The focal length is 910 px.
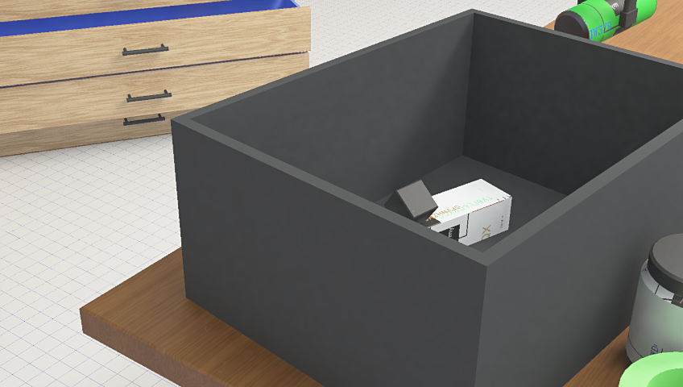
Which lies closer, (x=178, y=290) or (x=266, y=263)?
(x=266, y=263)

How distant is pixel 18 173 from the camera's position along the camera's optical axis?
7.781 ft

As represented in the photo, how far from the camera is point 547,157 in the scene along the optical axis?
0.96m

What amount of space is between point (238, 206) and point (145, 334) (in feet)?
0.48

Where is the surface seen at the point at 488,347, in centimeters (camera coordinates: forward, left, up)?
(57.5, -9.3, -9.7)

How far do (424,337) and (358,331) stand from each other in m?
0.06

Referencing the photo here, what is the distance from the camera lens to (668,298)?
0.66 m

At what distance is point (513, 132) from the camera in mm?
977

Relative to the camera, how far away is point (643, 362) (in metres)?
0.65

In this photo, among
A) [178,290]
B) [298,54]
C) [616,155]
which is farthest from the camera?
[298,54]

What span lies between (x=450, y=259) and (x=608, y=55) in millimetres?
404

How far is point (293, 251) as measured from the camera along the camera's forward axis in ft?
2.17

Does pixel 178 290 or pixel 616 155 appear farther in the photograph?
pixel 616 155

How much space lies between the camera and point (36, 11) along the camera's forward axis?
2224mm

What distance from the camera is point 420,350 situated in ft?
1.98

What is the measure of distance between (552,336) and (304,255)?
0.19 metres

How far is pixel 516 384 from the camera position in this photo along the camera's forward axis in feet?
2.06

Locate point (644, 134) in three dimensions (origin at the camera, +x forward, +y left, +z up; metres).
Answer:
(0.870, -0.290, 0.057)

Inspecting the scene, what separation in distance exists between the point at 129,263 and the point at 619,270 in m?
1.48

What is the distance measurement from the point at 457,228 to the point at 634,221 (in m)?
0.19

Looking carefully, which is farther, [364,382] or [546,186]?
[546,186]

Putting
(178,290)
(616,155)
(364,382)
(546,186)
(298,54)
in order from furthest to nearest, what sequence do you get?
(298,54)
(546,186)
(616,155)
(178,290)
(364,382)

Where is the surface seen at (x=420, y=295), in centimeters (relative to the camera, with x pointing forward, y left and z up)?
(58.4, -5.0, -6.5)
